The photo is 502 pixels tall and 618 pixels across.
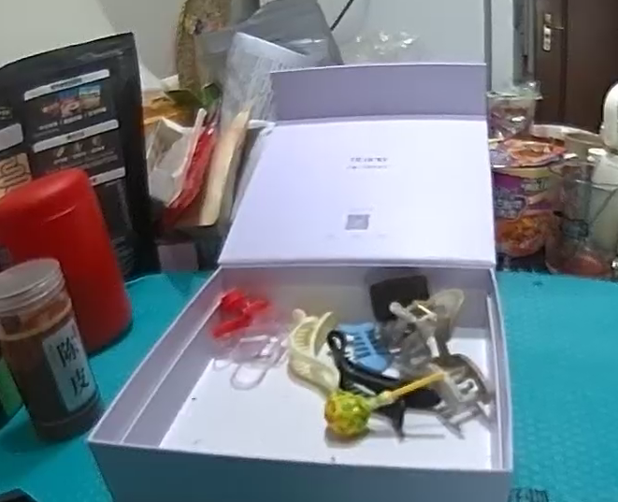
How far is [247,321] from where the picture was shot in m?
0.46

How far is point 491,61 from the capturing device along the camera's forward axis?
105.5 centimetres

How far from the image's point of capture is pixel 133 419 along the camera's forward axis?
327 mm

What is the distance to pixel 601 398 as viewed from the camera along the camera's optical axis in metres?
0.34

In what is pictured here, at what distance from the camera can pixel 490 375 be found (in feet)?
1.22

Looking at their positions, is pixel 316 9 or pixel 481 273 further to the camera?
pixel 316 9

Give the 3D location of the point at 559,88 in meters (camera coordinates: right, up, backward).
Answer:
(1.634, 1.177, -3.556)

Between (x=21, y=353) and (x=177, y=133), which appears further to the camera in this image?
(x=177, y=133)

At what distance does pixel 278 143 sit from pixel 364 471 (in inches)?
16.01

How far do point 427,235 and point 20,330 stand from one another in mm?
308

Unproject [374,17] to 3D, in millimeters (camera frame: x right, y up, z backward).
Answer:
(116, 471, -1080)

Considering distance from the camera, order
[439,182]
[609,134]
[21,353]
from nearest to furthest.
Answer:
[21,353] < [439,182] < [609,134]

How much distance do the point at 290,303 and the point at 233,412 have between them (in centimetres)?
11.8

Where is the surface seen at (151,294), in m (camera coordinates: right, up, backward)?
(-0.155, -0.039, -0.555)

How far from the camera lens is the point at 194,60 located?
79.4 centimetres

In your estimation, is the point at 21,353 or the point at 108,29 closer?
the point at 21,353

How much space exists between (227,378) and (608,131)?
453 millimetres

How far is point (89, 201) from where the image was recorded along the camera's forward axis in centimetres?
46.8

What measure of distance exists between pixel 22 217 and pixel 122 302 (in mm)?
123

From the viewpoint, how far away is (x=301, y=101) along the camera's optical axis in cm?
60.8

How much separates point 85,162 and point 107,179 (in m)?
0.03

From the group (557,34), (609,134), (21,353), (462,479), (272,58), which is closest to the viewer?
(462,479)

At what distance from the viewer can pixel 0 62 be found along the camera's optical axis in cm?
60.0
